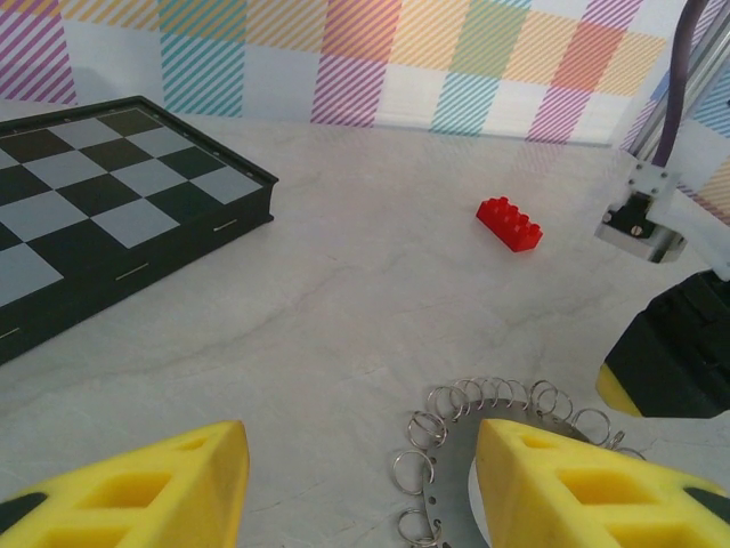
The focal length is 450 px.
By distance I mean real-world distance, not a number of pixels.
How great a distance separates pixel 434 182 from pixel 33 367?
41.4 centimetres

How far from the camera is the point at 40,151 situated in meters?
0.33

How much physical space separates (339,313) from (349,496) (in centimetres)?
13.2

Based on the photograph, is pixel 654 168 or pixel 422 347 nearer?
pixel 654 168

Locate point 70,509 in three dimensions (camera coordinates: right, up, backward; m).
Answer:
(-0.039, -0.031, -0.060)

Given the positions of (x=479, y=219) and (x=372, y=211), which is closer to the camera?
(x=372, y=211)

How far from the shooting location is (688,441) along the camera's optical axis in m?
0.32

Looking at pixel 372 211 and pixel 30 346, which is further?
pixel 372 211

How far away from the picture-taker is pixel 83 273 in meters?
0.26

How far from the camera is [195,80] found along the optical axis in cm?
50.5

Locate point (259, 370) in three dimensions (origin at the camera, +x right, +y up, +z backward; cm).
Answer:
(-6.3, -6.0, -28.3)

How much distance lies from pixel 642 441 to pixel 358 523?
0.702 feet

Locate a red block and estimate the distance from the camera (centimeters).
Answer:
(510, 223), 45.2 centimeters

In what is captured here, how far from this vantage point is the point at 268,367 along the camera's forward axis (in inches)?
11.26

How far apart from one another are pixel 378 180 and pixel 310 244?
14.6 centimetres

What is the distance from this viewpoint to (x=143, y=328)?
0.939 ft

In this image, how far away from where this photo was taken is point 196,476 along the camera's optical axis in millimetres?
67

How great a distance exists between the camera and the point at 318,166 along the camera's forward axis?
48.8 cm
